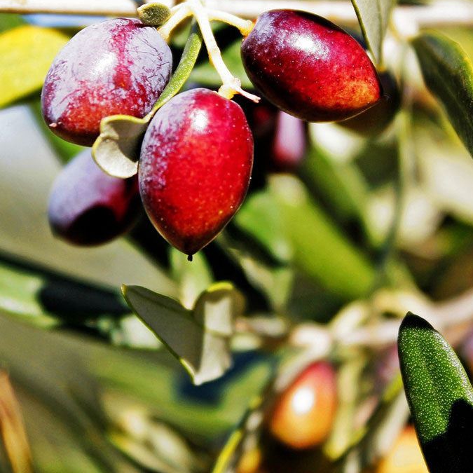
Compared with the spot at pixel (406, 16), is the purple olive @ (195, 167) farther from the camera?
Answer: no
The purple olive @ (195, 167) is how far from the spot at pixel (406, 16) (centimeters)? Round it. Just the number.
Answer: 8
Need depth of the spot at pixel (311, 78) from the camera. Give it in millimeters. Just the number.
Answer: 141
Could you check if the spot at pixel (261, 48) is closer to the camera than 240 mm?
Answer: yes
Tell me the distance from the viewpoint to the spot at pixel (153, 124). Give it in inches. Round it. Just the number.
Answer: 5
